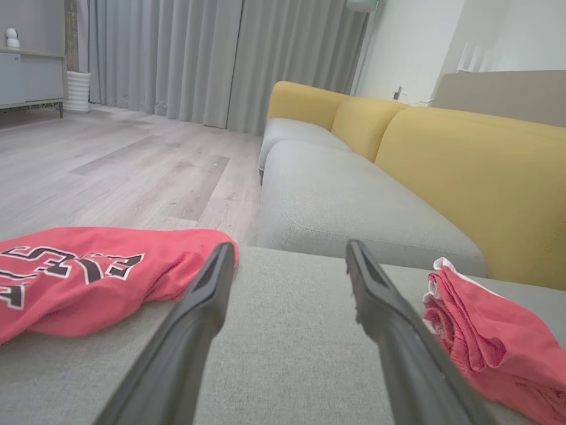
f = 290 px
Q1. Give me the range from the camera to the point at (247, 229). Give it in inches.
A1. 51.7 inches

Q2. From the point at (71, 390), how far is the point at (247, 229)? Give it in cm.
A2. 111.5 centimeters

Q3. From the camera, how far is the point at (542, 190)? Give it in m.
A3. 0.662 meters

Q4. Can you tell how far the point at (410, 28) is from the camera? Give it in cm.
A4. 224.9 centimeters

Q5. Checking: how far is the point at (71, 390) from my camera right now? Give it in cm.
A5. 20.0 centimeters

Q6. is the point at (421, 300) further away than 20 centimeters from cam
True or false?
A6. true

